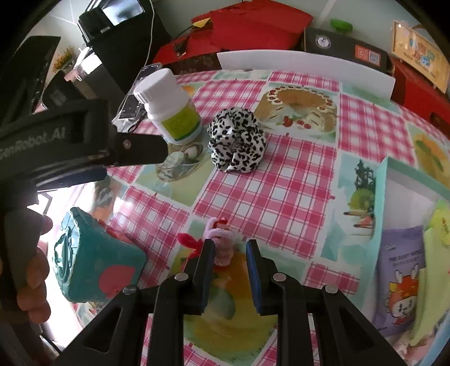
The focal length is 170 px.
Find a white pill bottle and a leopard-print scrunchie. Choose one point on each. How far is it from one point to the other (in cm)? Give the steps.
White pill bottle: at (169, 107), depth ≈ 16.7 cm
Leopard-print scrunchie: at (236, 144), depth ≈ 17.0 cm
Gap across the image ≈ 8.8 cm
Depth gap = 17.0 − 16.7 = 0.3 cm
Total distance = √(gap across the image² + depth gap²) = √(8.8² + 0.3²) = 8.8 cm
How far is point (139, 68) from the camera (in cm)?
42.5
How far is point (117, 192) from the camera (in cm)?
22.6
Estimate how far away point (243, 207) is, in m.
0.161
